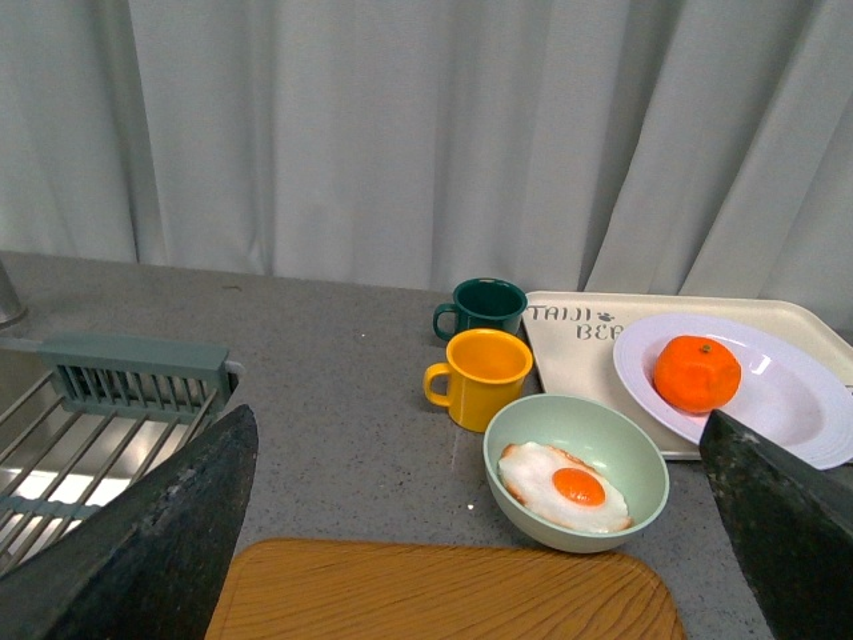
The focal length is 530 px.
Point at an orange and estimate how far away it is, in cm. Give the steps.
Position in the image: (697, 372)
Edges: (684, 409), (710, 339)
Apparent span = √((710 - 684)² + (409 - 339)²) = 75 px
True span ≈ 7.3 cm
Depth = focal length · true span / apparent span = 530 · 7.3 / 75 = 51.6 cm
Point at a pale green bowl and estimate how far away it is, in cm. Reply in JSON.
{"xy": [579, 426], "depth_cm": 44.3}
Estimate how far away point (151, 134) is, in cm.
59.2
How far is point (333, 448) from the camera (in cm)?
45.8
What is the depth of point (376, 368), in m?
0.56
